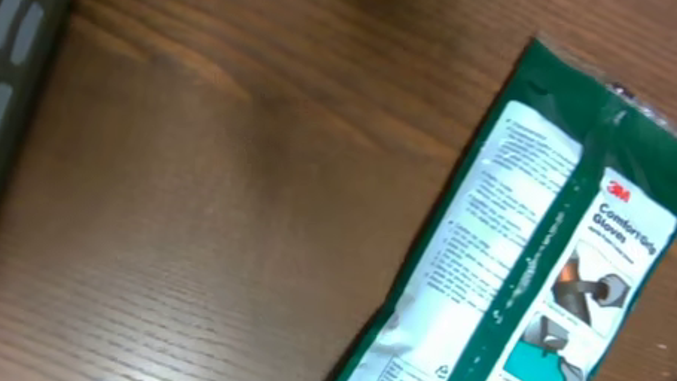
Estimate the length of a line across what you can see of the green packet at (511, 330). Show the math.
Actual size ≈ 13.1 cm
Endpoints: (402, 266), (590, 378)
Apparent size = √((590 − 402)² + (378 − 266)²) = 219 px
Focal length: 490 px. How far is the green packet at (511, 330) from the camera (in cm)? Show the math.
Depth = focal length × actual size ÷ apparent size = 490 × 13.1 ÷ 219 = 29.3 cm
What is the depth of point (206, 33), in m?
0.26
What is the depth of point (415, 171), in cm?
27.9
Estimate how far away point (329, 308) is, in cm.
27.6
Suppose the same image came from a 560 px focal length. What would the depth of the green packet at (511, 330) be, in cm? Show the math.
Depth = focal length × actual size ÷ apparent size = 560 × 13.1 ÷ 219 = 33.5 cm
